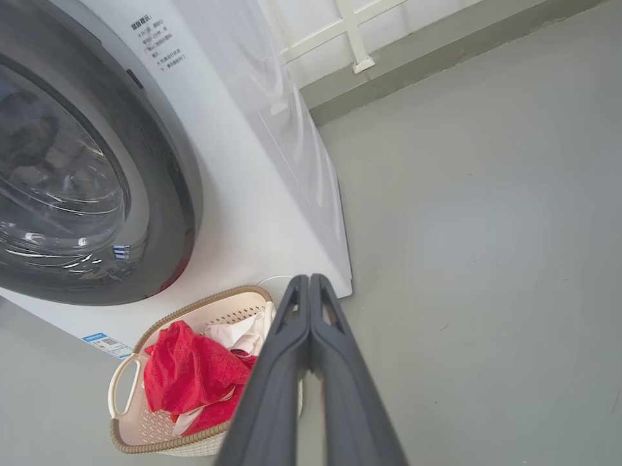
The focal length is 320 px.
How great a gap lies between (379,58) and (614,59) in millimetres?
602

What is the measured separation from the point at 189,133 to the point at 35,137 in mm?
199

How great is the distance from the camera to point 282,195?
1.301ft

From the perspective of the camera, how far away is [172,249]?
1.310ft

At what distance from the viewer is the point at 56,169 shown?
0.390 m

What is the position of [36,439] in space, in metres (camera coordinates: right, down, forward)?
(-0.622, 0.470, 0.664)

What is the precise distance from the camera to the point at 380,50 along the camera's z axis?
42.49 inches

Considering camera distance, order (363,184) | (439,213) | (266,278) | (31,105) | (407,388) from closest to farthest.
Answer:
(31,105), (407,388), (266,278), (439,213), (363,184)

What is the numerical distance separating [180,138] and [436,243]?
1.461 ft

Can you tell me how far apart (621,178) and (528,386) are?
0.372m

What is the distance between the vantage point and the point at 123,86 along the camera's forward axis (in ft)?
0.874

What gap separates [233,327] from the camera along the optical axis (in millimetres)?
492

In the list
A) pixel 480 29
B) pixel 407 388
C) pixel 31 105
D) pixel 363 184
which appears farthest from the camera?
pixel 480 29

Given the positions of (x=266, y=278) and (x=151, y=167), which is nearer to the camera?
(x=151, y=167)

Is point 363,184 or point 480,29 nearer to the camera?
point 363,184

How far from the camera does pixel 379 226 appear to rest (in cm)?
65.2

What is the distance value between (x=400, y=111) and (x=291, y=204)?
67.0 centimetres

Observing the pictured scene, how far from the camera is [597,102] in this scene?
61.9 cm

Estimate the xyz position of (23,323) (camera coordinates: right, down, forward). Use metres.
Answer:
(-1.041, 0.332, 1.079)

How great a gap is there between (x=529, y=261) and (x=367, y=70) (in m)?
0.787

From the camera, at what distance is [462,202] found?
1.963 ft

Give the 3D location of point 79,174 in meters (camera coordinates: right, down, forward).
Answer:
(-0.300, -0.076, 0.395)
